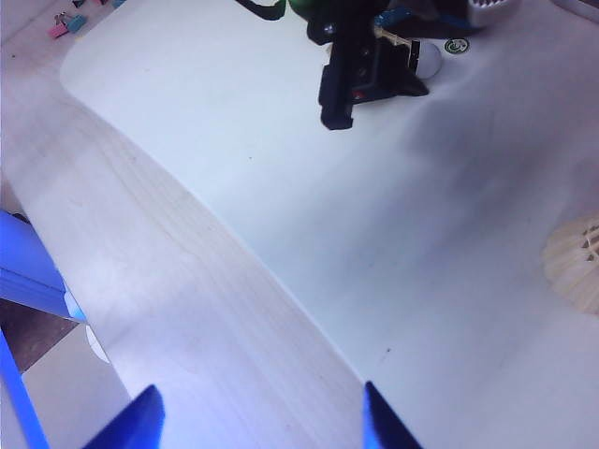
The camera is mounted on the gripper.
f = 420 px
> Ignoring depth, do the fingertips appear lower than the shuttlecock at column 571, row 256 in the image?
Yes
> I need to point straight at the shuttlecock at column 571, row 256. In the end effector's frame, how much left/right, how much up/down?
Right: 6.3 inches; down: 2.5 inches
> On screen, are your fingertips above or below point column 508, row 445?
Above
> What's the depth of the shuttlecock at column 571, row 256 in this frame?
9.7 inches
